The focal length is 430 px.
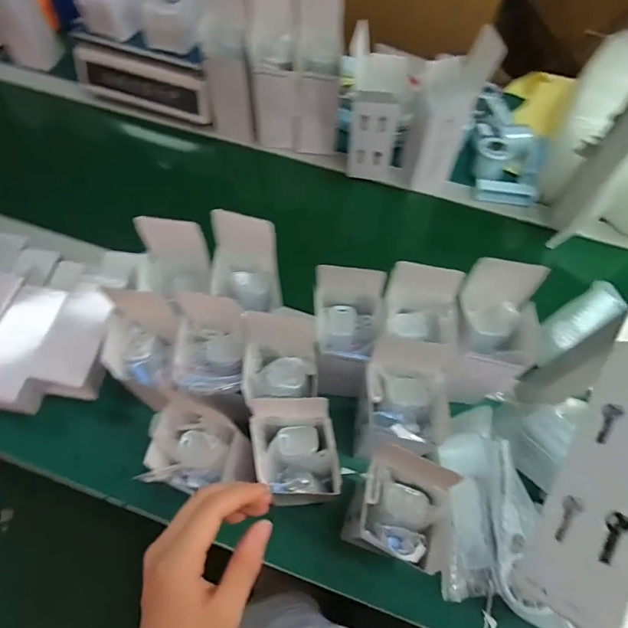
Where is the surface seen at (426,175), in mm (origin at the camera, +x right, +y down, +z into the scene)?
(200, -245, 763)

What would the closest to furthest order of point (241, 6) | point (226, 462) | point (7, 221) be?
point (226, 462)
point (241, 6)
point (7, 221)

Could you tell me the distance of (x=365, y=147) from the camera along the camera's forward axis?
735 mm

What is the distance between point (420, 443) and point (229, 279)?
28.1cm

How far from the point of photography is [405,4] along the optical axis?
1073 millimetres

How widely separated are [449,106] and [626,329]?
48.9 centimetres

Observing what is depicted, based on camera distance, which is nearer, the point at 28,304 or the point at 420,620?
the point at 420,620

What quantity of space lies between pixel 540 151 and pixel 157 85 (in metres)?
0.722

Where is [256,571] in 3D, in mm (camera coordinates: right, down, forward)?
(-34, 153, 255)

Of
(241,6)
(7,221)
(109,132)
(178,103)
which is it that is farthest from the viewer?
(109,132)

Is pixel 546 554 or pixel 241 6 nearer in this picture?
pixel 546 554

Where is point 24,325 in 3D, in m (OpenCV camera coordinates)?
(-0.394, 0.015, 0.587)

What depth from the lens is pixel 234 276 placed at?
20.01 inches

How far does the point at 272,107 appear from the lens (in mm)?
770

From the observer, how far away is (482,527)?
1.689ft

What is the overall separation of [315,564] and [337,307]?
0.328 meters

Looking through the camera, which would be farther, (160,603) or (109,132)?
(109,132)

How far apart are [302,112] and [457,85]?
263 millimetres

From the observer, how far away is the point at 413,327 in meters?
0.496

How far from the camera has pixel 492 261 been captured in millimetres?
442

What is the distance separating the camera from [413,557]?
0.408m

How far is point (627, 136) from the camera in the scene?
600 millimetres

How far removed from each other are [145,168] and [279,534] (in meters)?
0.889
